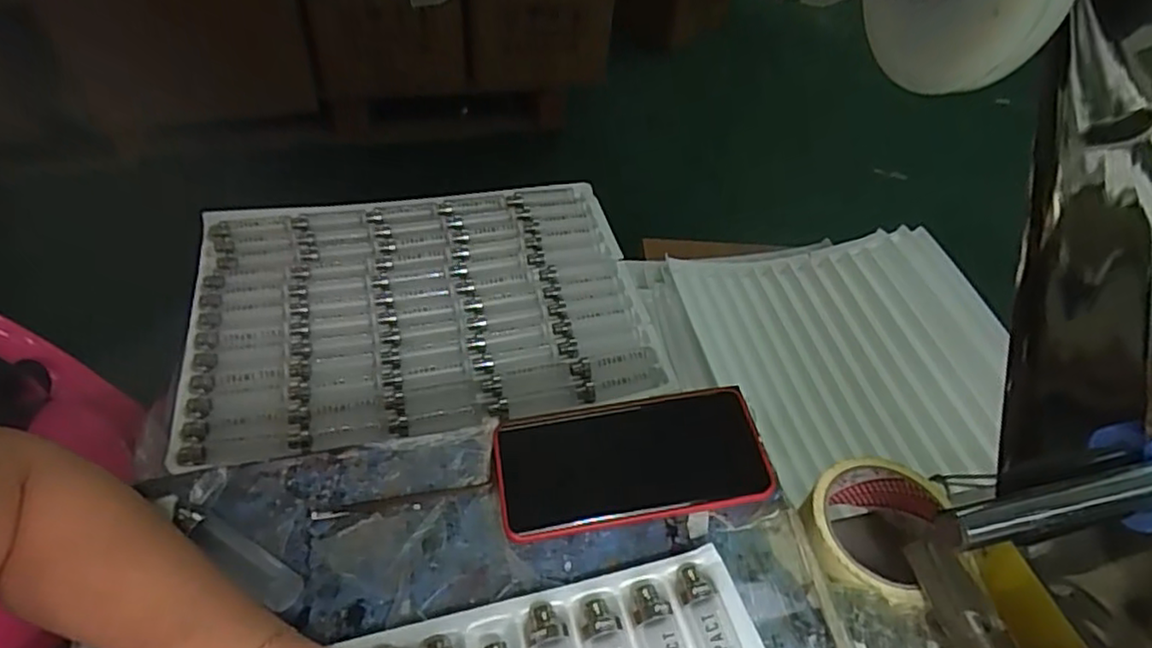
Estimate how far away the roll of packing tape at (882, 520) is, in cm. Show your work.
Edges: (810, 491), (934, 524)
True size ≈ 8.2 cm
Size in the image = √((934 − 810)² + (524 − 491)²) = 128 px
Focal length ≈ 660 px
Depth = focal length × true size / size in the image = 660 × 8.2 / 128 = 42.3 cm
